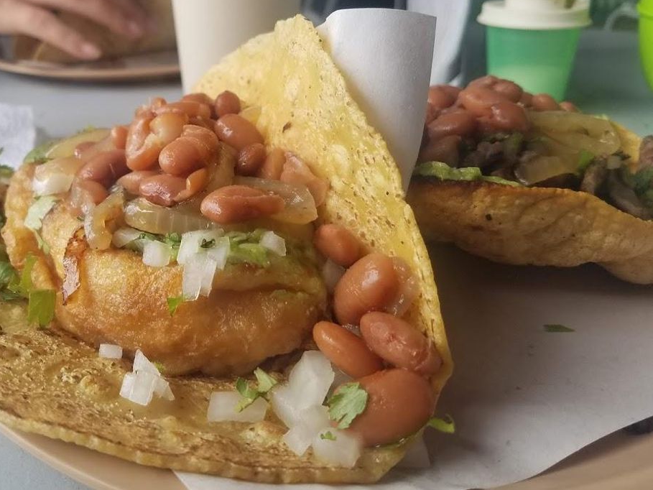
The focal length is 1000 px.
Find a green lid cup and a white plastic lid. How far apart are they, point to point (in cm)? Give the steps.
Green lid cup: pixel (534, 34), depth ≈ 64.2 cm
White plastic lid: pixel (536, 6), depth ≈ 63.2 cm
Gap across the image ≈ 1.7 cm
Depth gap = 64.2 - 63.2 = 1.0 cm
Distance = √(gap across the image² + depth gap²) = √(1.7² + 1.0²) = 2.0 cm
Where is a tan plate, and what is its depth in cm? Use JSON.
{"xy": [87, 68], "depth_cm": 80.6}
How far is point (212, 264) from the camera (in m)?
0.392
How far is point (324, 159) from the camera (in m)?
0.421
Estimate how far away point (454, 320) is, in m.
0.430
